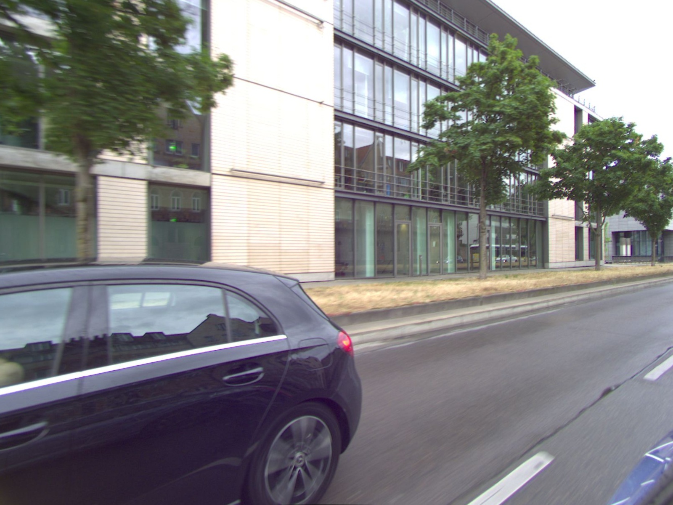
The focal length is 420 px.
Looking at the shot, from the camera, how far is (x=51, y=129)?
7.81 m

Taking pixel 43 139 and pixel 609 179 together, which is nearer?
pixel 43 139

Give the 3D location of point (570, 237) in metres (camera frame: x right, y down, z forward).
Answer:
(20.82, -1.26, 37.84)

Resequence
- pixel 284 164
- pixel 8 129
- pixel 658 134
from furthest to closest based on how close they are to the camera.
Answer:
pixel 658 134, pixel 284 164, pixel 8 129

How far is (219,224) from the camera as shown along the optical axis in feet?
49.9

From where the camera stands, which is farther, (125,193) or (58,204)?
(58,204)

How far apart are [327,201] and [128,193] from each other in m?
8.38

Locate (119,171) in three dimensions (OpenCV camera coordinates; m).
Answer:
(-6.85, -2.47, 12.94)

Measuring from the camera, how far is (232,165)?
1559cm

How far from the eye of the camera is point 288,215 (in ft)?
56.8

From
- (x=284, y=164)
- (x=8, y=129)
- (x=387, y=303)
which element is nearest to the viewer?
(x=387, y=303)

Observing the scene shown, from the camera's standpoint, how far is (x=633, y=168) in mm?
26885

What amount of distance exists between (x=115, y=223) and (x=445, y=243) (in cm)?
1986

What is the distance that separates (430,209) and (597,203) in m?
12.9

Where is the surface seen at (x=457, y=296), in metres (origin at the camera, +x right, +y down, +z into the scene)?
(2.73, 0.95, 9.53)

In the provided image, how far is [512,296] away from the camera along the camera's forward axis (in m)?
10.9

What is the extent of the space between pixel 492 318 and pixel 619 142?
22.8m

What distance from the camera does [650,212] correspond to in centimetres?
4038

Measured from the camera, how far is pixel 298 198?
17.6m

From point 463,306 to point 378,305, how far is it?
2.61 m

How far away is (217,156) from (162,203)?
2.75 m

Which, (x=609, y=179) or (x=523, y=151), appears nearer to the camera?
(x=523, y=151)

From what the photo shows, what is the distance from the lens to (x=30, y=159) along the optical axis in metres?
11.4
